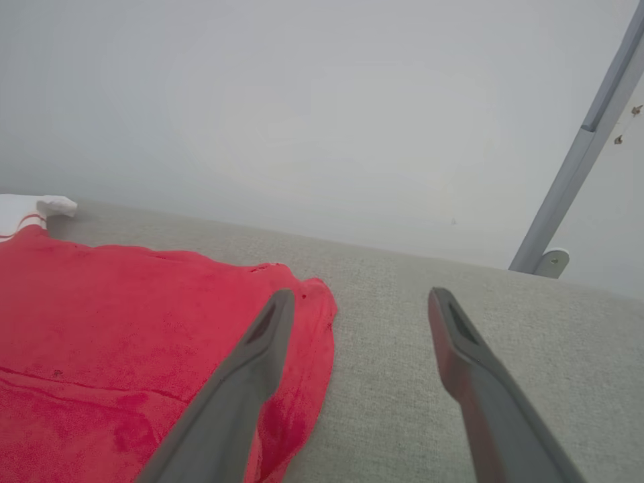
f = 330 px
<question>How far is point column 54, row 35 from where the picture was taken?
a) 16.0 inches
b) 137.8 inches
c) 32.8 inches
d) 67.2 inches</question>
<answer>a) 16.0 inches</answer>
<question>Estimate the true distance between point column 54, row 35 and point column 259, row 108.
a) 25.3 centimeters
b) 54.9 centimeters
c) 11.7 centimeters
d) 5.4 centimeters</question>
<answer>a) 25.3 centimeters</answer>
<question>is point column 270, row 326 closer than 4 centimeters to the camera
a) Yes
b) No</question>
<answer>b) No</answer>
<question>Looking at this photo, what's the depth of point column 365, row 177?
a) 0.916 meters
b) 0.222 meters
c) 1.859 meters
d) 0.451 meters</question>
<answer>d) 0.451 meters</answer>
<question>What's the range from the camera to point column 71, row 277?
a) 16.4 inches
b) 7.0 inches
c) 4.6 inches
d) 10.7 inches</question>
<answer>d) 10.7 inches</answer>
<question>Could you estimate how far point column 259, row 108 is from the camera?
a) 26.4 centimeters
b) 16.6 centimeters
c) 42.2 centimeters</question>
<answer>c) 42.2 centimeters</answer>
